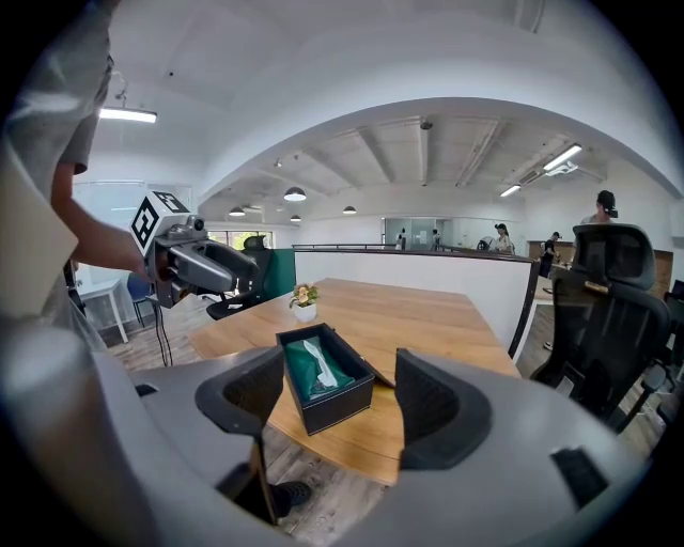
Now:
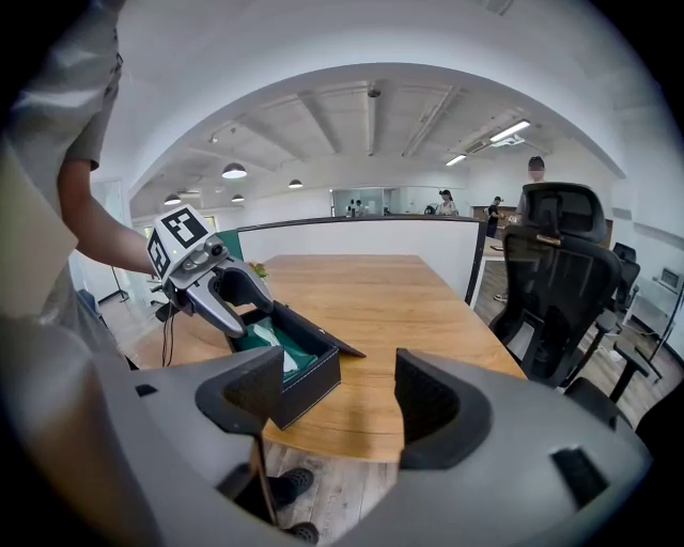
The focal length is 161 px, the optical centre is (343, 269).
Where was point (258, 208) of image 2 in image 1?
[313, 230]
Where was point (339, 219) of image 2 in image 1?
[388, 250]
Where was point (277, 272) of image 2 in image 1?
[326, 296]
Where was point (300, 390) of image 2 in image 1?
[333, 405]
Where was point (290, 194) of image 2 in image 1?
[344, 220]
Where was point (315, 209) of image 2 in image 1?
[367, 236]
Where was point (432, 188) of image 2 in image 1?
[486, 220]
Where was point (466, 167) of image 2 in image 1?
[521, 198]
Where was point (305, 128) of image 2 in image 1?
[361, 158]
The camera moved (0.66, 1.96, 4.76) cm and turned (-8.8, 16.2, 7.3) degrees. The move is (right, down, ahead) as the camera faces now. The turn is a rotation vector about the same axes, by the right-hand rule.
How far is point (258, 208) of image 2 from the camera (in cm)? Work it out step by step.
In image 1: (313, 230)
Lens distortion: too large to triangulate
Estimated depth ≈ 577.4 cm
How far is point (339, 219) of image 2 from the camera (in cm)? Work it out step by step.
In image 1: (388, 250)
Lens distortion: small
Without the rotation = (388, 250) rotated by (8.8, -16.2, -7.3) degrees = (338, 223)
Parallax in y = 223 - 219 = 4 px, too small to triangulate
Estimated depth ≈ 106.2 cm
